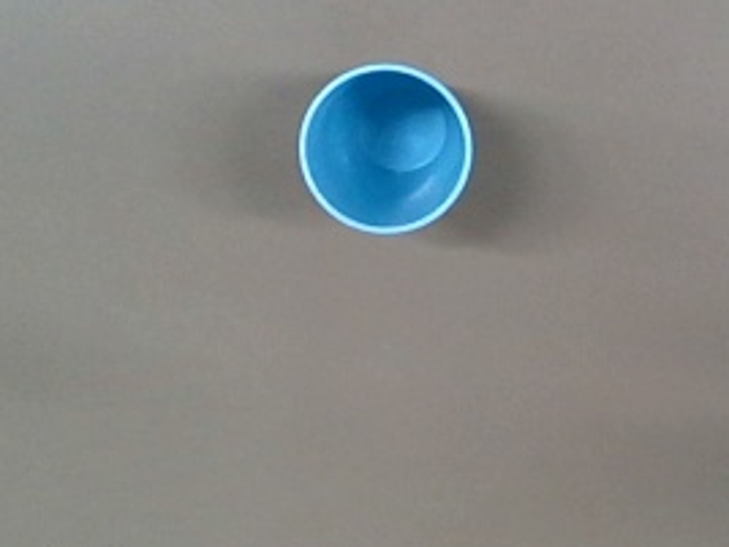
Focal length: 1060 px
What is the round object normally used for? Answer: holding drinks
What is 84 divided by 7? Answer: 12
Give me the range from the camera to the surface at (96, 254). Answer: approximately 0.618 m
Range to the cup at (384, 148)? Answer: approximately 0.582 m
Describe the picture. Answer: An empty blue cup with a pale rim is seen from above on a plain grey-brown surface.
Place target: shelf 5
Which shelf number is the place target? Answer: 5
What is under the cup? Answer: a plain grey-brown surface
